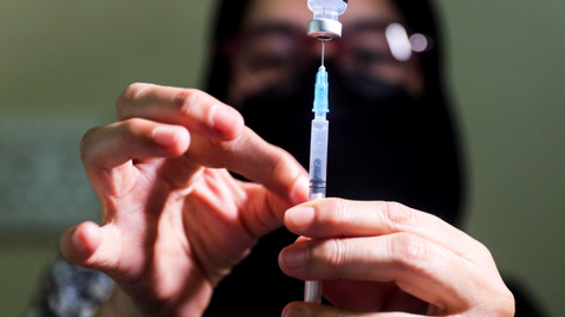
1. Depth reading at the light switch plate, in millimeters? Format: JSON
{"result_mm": 543}
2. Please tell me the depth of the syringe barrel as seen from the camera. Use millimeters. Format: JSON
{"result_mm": 276}
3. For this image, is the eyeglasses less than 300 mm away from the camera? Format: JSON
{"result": false}
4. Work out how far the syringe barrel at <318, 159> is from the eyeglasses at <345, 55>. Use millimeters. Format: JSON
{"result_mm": 176}
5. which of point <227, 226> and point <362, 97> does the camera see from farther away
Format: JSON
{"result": "point <362, 97>"}
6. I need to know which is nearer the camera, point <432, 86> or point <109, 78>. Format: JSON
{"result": "point <432, 86>"}
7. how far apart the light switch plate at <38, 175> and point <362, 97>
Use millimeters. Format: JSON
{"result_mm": 290}
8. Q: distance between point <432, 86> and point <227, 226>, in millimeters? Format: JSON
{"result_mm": 200}
